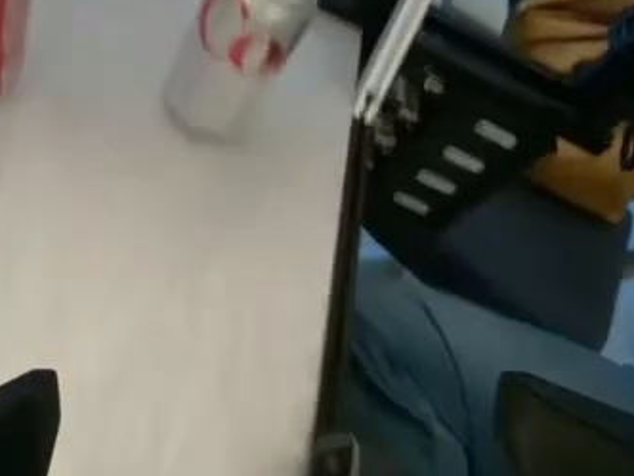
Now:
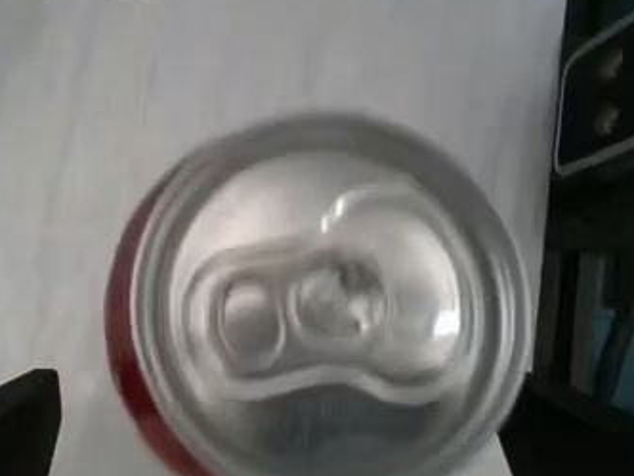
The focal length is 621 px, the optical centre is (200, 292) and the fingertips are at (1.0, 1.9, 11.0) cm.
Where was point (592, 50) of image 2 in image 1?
[323, 450]
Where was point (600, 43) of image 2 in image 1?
[328, 445]
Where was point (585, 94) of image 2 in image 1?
[320, 471]
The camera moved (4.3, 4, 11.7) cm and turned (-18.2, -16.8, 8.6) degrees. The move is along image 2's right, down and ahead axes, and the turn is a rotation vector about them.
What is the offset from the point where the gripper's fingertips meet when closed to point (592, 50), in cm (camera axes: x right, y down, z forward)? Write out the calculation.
Match in image 1: (323, 450)
Lens distortion: small
Corrected for the turn = (323, 450) rotated by (18.2, 16.8, -8.6) degrees = (535, 218)
Shift in y = 218 - 50 = 168 px
Pixels from centre = 218 - 292 = -74 px
Depth = (focal length × move down - pixels from centre × move ahead) / shift = (621 × 4 - (-74) × 11.7) / 168 = (2484 - (-865.8)) / 168 = 3349.8 / 168 = 19.9 cm
Right of the camera ≈ 12.8 cm
Down from the camera ≈ -7.9 cm
From the fingertips = (right, down, depth) - fingertips = (12.8, -7.9, 19.9) - (1.0, 1.9, 11.0) = (11.8, -9.8, 8.9) cm
Is that point where the fingertips would close? no
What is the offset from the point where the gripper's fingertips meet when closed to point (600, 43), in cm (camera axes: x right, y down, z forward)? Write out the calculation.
Match in image 1: (328, 445)
Lens distortion: small
Corrected for the turn = (328, 445) rotated by (18.2, 16.8, -8.6) degrees = (540, 212)
Shift in y = 212 - 43 = 169 px
Pixels from centre = 212 - 292 = -80 px
Depth = (focal length × move down - pixels from centre × move ahead) / shift = (621 × 4 - (-80) × 11.7) / 169 = (2484 - (-936)) / 169 = 3420 / 169 = 20.2 cm
Right of the camera ≈ 13.2 cm
Down from the camera ≈ -8.2 cm
From the fingertips = (right, down, depth) - fingertips = (13.2, -8.2, 20.2) - (1.0, 1.9, 11.0) = (12.2, -10.1, 9.2) cm
Is that point where the fingertips would close? no
